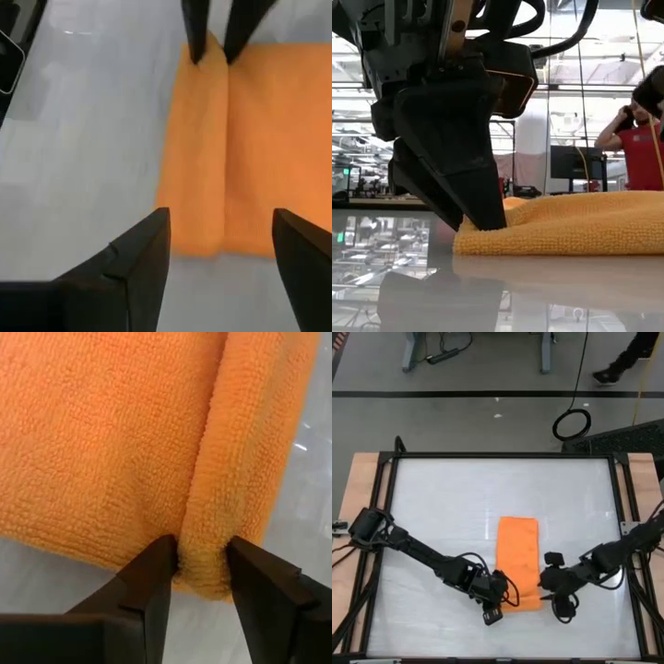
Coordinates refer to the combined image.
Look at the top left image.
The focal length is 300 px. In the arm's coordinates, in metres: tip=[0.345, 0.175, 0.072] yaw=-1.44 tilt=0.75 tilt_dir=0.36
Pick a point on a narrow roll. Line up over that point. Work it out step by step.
Narrow roll: at (199, 147)
Going straight down, the gripper lands at: (239, 242)
Gap right in the image ~ -0.022 m
Gap up in the image ~ 0.058 m
Image right, in the arm's axes = (cos(yaw), sin(yaw)) = (cos(-1.44), sin(-1.44)) = (0.130, -0.991)
Image up, in the arm's axes = (-sin(yaw), cos(yaw)) = (0.991, 0.130)
Move = gap right * image right + gap up * image up = -0.022 * (0.130, -0.991) + 0.058 * (0.991, 0.130) = (0.055, 0.029) m
New position = tip + move = (0.345, 0.175) + (0.055, 0.029) = (0.400, 0.204) m
Distance to move = sqrt(0.055**2 + 0.029**2) = 0.062 m
Already lined up (within 0.02 m)? 0.062 >= 0.02, so no
